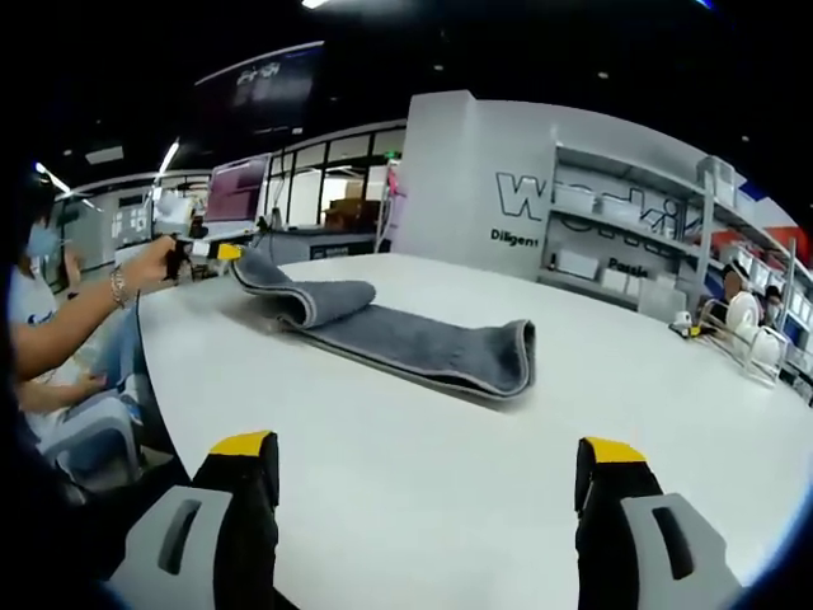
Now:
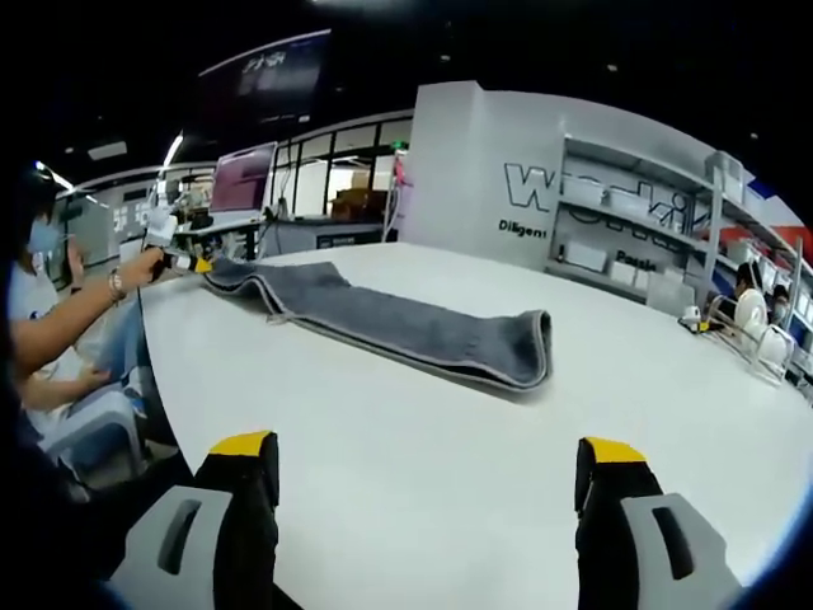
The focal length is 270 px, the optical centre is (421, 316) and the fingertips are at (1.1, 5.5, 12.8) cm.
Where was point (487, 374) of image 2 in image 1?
[469, 383]
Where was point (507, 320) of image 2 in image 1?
[492, 331]
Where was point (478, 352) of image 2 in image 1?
[461, 362]
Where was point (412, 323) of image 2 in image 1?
[399, 334]
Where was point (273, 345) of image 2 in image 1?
[266, 354]
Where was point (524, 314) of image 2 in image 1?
[508, 324]
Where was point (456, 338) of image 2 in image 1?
[441, 349]
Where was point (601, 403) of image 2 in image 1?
[586, 410]
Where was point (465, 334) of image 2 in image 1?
[450, 345]
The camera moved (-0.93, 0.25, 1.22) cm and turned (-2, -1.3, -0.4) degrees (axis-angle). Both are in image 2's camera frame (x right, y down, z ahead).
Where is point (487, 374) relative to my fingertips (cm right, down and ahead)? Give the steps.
Same point in image 1: (469, 383)
Lens distortion: too large to triangulate
Estimated depth ≈ 27.4 cm
Right of the camera ≈ 7.0 cm
Down from the camera ≈ 6.1 cm
Offset = (right, down, depth) - fingertips = (7.0, 6.1, 27.4) - (1.1, 5.5, 12.8) = (5.9, 0.6, 14.6) cm
Between the fingers? no
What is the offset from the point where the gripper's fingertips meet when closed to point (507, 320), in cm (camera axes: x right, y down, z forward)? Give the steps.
Same point in image 1: (492, 331)
Lens distortion: small
Without the rotation = (492, 331) rotated by (2, 1.3, 0.4) degrees = (498, 322)
Parallax in x = 498 - 507 = -9 px, too small to triangulate
Estimated depth ≈ 35.9 cm
Right of the camera ≈ 11.9 cm
Down from the camera ≈ 0.7 cm
Offset = (right, down, depth) - fingertips = (11.9, 0.7, 35.9) - (1.1, 5.5, 12.8) = (10.8, -4.8, 23.1) cm
Between the fingers? no
